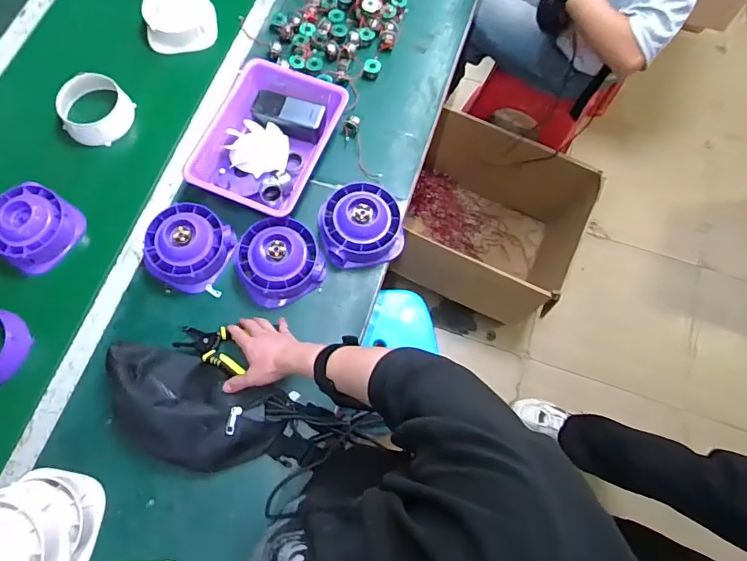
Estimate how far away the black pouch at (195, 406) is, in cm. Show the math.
Endpoints: (106, 359), (283, 430)
Real size ≈ 27.7 cm
Apparent size = sqrt((283 - 106)^2 + (430 - 359)^2) = 191 px
Focal length ≈ 480 px
Distance from the camera = focal length * real size / apparent size = 480 * 27.7 / 191 = 69.6 cm
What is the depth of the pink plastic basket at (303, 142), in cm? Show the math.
Endpoints: (297, 71), (231, 201)
Real size ≈ 26.2 cm
Apparent size = sqrt((297 - 231)^2 + (201 - 71)^2) = 146 px
Distance from the camera = focal length * real size / apparent size = 480 * 26.2 / 146 = 86.1 cm
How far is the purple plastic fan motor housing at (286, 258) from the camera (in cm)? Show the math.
Endpoints: (257, 221), (296, 300)
Real size ≈ 14.4 cm
Apparent size = sqrt((296 - 257)^2 + (300 - 221)^2) = 88 px
Distance from the camera = focal length * real size / apparent size = 480 * 14.4 / 88 = 78.5 cm
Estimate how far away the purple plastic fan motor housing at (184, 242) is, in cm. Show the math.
Endpoints: (211, 210), (162, 282)
Real size ≈ 14.5 cm
Apparent size = sqrt((211 - 162)^2 + (282 - 210)^2) = 87 px
Distance from the camera = focal length * real size / apparent size = 480 * 14.5 / 87 = 80.0 cm
